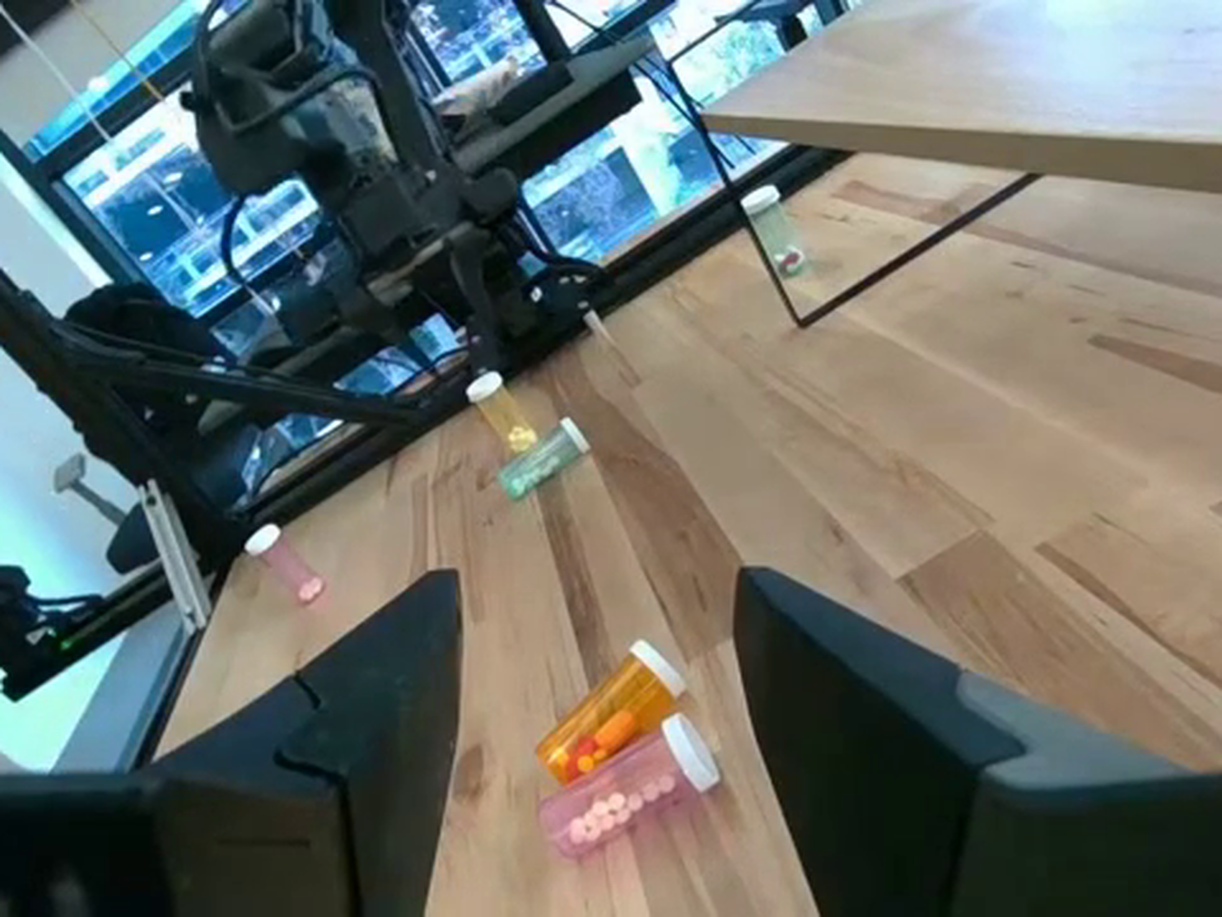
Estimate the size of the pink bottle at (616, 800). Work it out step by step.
True size ≈ 6.7 cm
Edge pixels: (554, 842), (703, 743)
Apparent size = √((703 - 554)² + (842 - 743)²) = 179 px
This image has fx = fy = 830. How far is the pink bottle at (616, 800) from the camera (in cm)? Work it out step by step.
Depth = focal length · true size / apparent size = 830 · 6.7 / 179 = 31.1 cm
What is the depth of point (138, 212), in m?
3.51
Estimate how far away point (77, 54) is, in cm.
332.0
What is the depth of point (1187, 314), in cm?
33.6
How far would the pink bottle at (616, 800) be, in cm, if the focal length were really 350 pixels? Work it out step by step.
Depth = focal length · true size / apparent size = 350 · 6.7 / 179 = 13.1 cm
